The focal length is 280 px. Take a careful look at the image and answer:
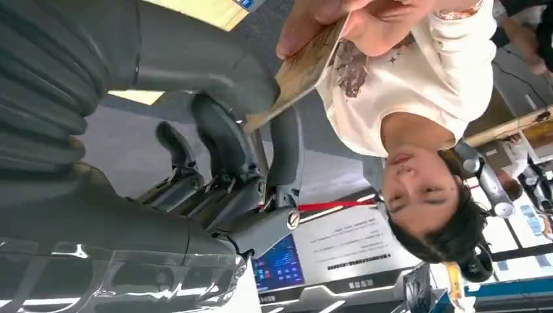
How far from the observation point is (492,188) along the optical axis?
55.11 inches

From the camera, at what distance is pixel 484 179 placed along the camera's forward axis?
1424 mm

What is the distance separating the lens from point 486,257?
1.508m
